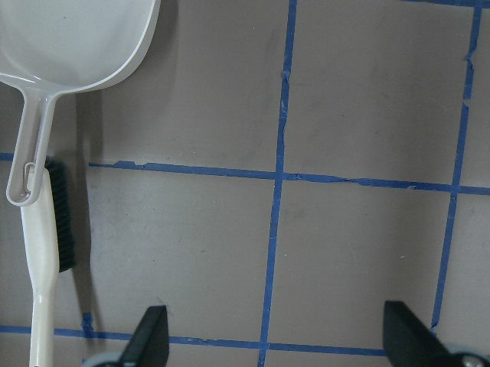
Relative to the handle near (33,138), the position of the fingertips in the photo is lower.
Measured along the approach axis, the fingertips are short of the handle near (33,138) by 24 centimetres.
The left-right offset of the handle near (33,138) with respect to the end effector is 25 centimetres to the left.
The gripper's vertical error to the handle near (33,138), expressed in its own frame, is 8 centimetres up.
